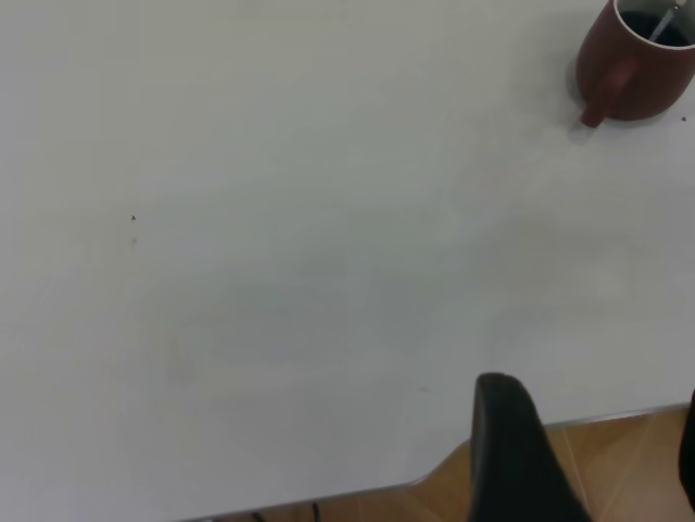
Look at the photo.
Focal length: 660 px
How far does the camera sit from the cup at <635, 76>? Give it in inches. about 20.1 in
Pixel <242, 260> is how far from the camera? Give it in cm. about 51.7 cm
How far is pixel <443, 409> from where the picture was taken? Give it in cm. about 47.1 cm
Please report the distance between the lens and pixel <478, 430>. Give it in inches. about 4.6 in
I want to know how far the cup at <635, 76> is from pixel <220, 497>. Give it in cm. about 42.9 cm
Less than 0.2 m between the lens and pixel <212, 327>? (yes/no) no
